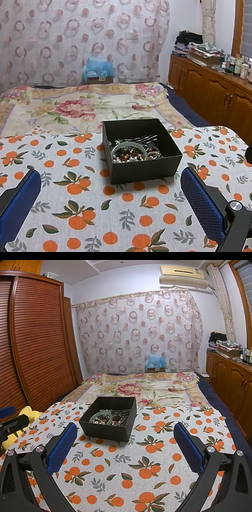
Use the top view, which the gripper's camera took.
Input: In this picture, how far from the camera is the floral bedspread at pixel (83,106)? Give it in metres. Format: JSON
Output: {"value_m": 1.180}
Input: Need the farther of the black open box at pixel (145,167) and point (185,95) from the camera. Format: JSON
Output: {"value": "point (185,95)"}
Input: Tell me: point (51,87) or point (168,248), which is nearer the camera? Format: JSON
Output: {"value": "point (168,248)"}
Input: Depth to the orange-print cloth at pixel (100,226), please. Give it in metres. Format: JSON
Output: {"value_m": 0.231}
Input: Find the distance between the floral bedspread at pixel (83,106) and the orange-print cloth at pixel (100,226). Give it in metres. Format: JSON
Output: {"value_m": 1.024}
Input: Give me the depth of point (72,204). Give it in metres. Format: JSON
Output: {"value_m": 0.258}
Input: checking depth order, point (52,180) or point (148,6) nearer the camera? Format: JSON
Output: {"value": "point (52,180)"}
